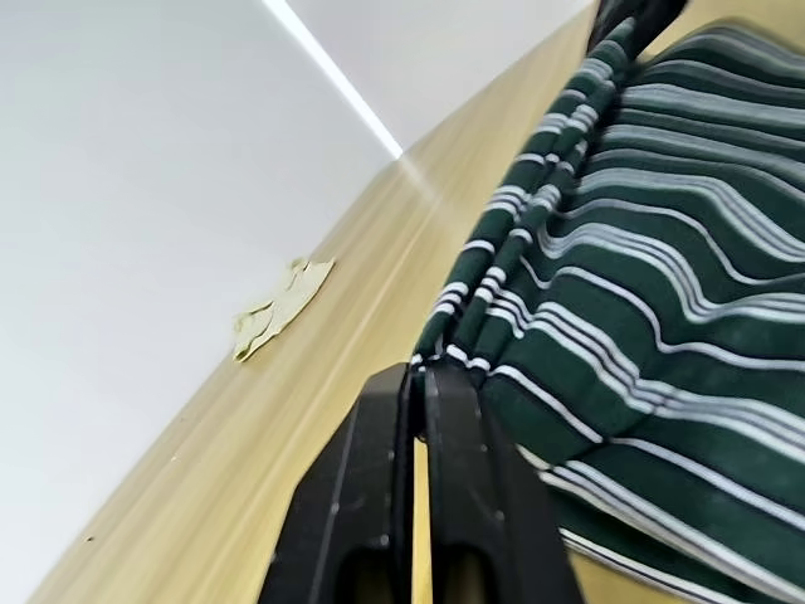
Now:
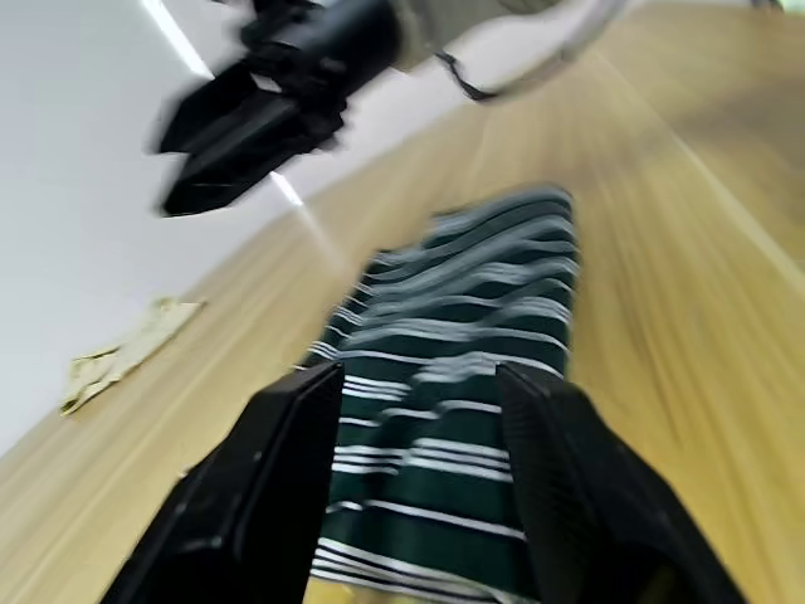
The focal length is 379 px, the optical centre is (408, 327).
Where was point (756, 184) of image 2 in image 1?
out of view
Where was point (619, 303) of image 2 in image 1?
out of view
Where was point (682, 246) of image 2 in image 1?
out of view
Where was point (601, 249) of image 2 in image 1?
out of view
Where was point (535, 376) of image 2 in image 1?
on the gripper
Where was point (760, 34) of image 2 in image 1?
out of view
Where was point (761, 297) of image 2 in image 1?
out of view
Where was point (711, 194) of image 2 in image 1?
out of view
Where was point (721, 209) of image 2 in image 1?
out of view
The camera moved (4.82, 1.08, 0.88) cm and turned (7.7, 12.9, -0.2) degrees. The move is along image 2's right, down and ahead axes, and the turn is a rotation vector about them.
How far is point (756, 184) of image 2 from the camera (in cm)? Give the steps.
Same point in image 1: out of view, so can't triangulate
Depth by eye ~ 19.4 cm
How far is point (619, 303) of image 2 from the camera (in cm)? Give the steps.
Same point in image 1: out of view, so can't triangulate
Depth by eye ~ 17.6 cm
